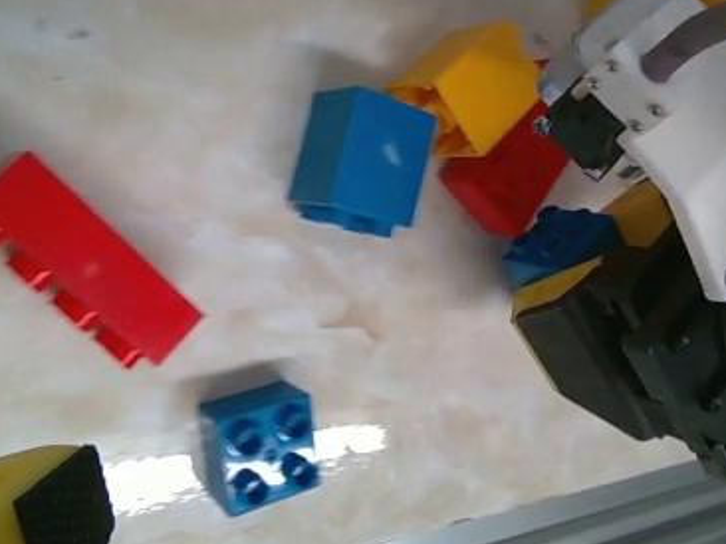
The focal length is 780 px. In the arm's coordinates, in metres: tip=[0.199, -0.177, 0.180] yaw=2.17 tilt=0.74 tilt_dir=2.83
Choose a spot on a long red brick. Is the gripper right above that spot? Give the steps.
Long red brick: at (80, 259)
Going straight down, the gripper lands at: (124, 321)
Gap right in the image ≈ -0.010 m
Gap up in the image ≈ 0.017 m
Image right, in the arm's axes = (cos(yaw), sin(yaw)) = (cos(2.17), sin(2.17)) = (-0.564, 0.826)
Image up, in the arm's axes = (-sin(yaw), cos(yaw)) = (-0.826, -0.564)
Move = gap right × image right + gap up × image up = -0.010 × (-0.564, 0.826) + 0.017 × (-0.826, -0.564) = (-0.008, -0.018) m
Target = tip + move = (0.199, -0.177) + (-0.008, -0.018) = (0.191, -0.195) m
Distance to move = √((-0.008)² + (-0.018)²) = 0.01970 m
Lined up (within 0.02 m)? 0.01970 < 0.02, so yes
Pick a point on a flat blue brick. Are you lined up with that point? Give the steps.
Flat blue brick: at (260, 441)
Going straight down, the gripper lands at: (124, 321)
Gap right in the image ≈ 0.043 m
Gap up in the image ≈ -0.042 m
Image right, in the arm's axes = (cos(yaw), sin(yaw)) = (cos(2.17), sin(2.17)) = (-0.564, 0.826)
Image up, in the arm's axes = (-sin(yaw), cos(yaw)) = (-0.826, -0.564)
Move = gap right × image right + gap up × image up = 0.043 × (-0.564, 0.826) + (-0.042) × (-0.826, -0.564) = (0.010, 0.059) m
Target = tip + move = (0.199, -0.177) + (0.010, 0.059) = (0.209, -0.118) m
Distance to move = √(0.010² + 0.059²) = 0.060 m
Lined up (within 0.02 m)? 0.060 ≥ 0.02, so no
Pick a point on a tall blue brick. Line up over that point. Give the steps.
Tall blue brick: at (363, 157)
Going straight down, the gripper lands at: (124, 321)
Gap right in the image ≈ 0.072 m
Gap up in the image ≈ 0.044 m
Image right, in the arm's axes = (cos(yaw), sin(yaw)) = (cos(2.17), sin(2.17)) = (-0.564, 0.826)
Image up, in the arm's axes = (-sin(yaw), cos(yaw)) = (-0.826, -0.564)
Move = gap right × image right + gap up × image up = 0.072 × (-0.564, 0.826) + 0.044 × (-0.826, -0.564) = (-0.077, 0.035) m
Target = tip + move = (0.199, -0.177) + (-0.077, 0.035) = (0.122, -0.142) m
Distance to move = √((-0.077)² + 0.035²) = 0.085 m
Already lined up (within 0.02 m)? 0.085 ≥ 0.02, so no
